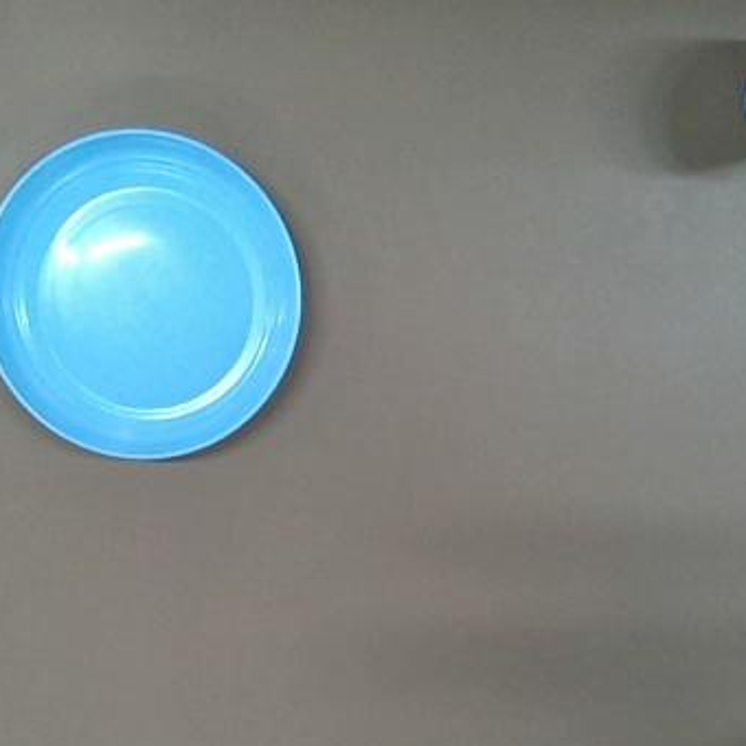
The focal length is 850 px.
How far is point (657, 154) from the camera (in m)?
0.527
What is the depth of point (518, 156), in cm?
52.7
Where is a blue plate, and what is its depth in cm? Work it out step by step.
Pixel: (137, 270)
Edge pixels: (139, 130), (139, 457)
Span in the image = 457 − 130 = 327 px
Actual span ≈ 19.9 cm
Depth = focal length × actual span ÷ span in the image = 850 × 19.9 ÷ 327 = 51.7 cm
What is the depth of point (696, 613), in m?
0.583
